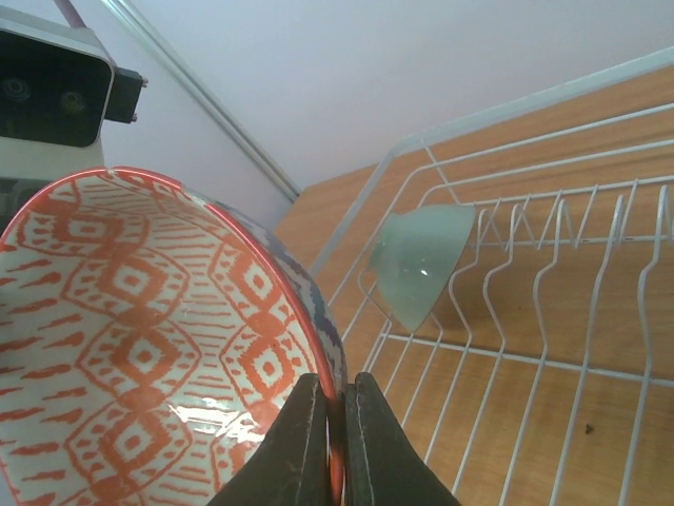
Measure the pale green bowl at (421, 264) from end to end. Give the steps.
Physical span ≈ 9.4 cm
Opposite edges: (388, 307), (439, 205)
Span in the image = √((439 - 388)² + (307 - 205)²) = 114 px
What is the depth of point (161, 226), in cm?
13.0
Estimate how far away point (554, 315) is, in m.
0.320
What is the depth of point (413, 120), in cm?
65.1
